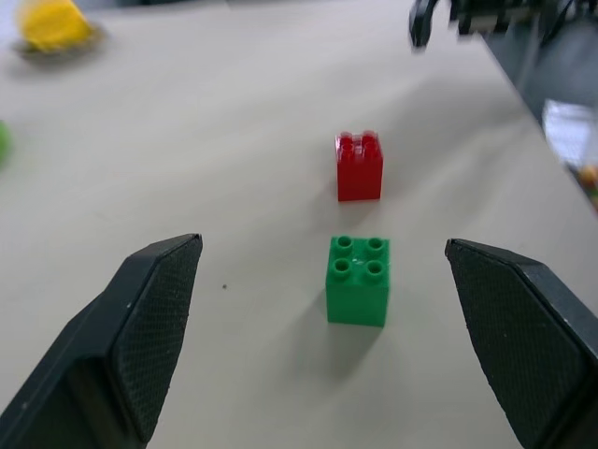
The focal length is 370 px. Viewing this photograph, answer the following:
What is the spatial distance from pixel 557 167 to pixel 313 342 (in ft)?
0.747

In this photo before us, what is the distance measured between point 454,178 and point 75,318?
0.893ft

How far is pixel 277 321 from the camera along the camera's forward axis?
0.211 meters

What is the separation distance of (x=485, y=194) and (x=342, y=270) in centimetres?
14.1

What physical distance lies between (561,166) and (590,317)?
0.867 ft

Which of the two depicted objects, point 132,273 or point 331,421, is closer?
point 132,273

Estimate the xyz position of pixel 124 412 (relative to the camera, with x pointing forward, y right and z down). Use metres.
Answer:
(0.062, -0.030, 0.032)

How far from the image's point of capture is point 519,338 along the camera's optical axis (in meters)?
0.071

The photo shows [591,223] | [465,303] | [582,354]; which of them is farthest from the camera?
[591,223]

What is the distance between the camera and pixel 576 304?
0.214ft

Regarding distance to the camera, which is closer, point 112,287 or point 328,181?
point 112,287

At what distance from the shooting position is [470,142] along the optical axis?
0.309m

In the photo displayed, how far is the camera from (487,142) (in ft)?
1.004

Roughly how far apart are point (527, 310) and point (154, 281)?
7.1 centimetres

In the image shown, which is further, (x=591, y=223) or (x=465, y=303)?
(x=591, y=223)

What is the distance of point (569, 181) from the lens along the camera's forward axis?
0.858 feet

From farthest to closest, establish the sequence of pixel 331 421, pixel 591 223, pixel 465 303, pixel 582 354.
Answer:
pixel 591 223 > pixel 331 421 > pixel 465 303 > pixel 582 354

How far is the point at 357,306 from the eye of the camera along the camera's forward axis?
0.192m

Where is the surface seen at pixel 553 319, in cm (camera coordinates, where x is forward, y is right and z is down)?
(6.3, 4.4, 1.6)

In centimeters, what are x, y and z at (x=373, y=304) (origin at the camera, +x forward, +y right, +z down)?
(18.8, 3.8, 4.0)

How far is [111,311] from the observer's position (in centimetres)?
6.2

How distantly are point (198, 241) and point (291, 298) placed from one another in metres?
0.126

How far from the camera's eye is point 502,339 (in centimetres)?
7.6
